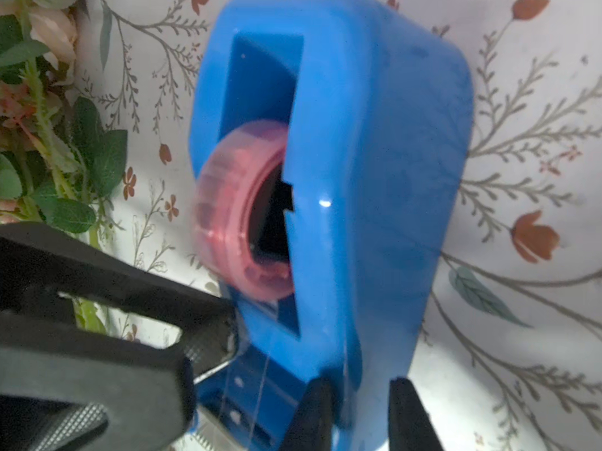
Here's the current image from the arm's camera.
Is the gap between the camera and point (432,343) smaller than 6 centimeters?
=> Nope
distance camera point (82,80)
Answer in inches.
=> About 10.8 inches
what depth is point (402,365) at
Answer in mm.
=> About 111 millimeters
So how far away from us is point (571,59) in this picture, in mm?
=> About 80 millimeters
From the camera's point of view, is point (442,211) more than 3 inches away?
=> Yep
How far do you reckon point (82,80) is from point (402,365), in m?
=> About 0.273 meters
